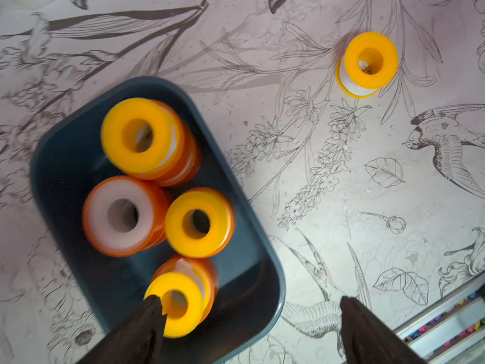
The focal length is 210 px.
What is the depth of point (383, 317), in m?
0.253
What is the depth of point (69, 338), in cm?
25.7
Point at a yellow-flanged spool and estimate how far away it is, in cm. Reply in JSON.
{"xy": [198, 239], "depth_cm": 20.6}
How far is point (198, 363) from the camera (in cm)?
19.7
